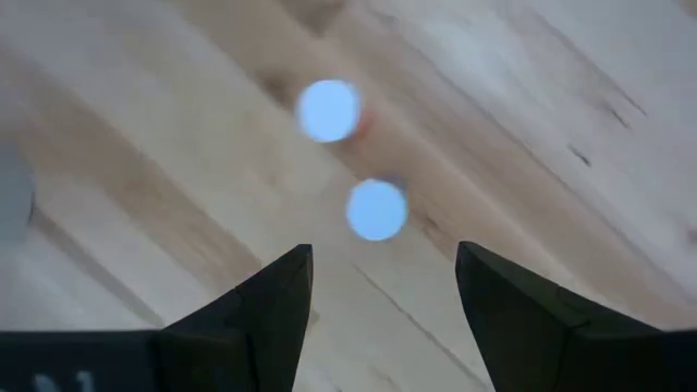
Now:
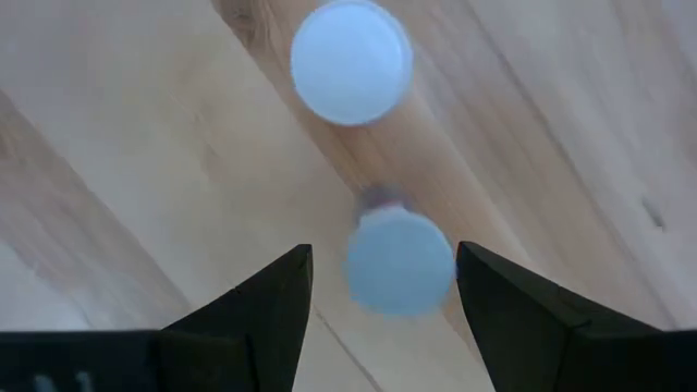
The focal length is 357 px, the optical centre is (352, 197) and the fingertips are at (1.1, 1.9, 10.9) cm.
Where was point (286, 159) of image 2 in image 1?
[319, 171]
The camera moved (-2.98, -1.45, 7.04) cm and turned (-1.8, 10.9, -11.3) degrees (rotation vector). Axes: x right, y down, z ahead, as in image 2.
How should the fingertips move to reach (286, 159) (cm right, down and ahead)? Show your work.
In image 1: (319, 171)
Lens distortion: small
Without the rotation = (319, 171) rotated by (1.8, -10.9, 11.3) degrees = (256, 146)
Disparity in x = 256 - 286 = -30 px
Pixels from centre = 256 - 352 = -96 px
Depth = (focal length * move right - pixels from centre * move ahead) / disparity = (357 * (-2.98) - (-96) * 7.04) / (-30) = (-1063.86 - (-675.84)) / (-30) = -388.02 / (-30) = 12.9 cm
Right of the camera = (x - centre x) * depth / focal length = (286 - 352) * 12.9 / 357 = -2.4 cm
Down from the camera = (y - centre y) * depth / focal length = (159 - 197) * 12.9 / 357 = -1.4 cm
From the fingertips = (right, down, depth) - fingertips = (-2.4, -1.4, 12.9) - (1.1, 1.9, 10.9) = (-3.5, -3.3, 2.0) cm
Between the fingers? no
